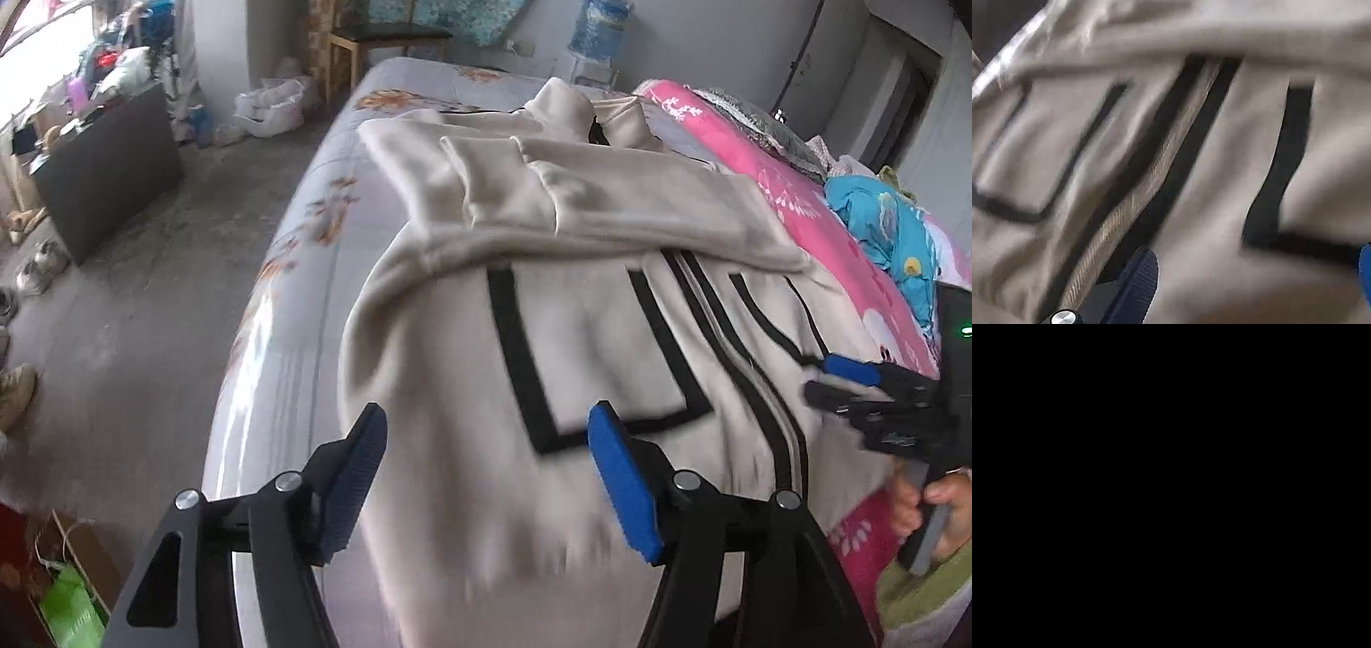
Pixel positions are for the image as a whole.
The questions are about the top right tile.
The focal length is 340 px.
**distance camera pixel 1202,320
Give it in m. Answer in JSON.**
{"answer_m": 0.13}

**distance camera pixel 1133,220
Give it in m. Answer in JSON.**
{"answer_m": 0.17}

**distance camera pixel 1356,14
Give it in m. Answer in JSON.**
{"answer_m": 0.20}

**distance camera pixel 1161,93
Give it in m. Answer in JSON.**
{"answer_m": 0.23}

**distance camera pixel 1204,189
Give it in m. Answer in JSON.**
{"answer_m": 0.17}

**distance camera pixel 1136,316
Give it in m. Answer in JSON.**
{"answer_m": 0.09}

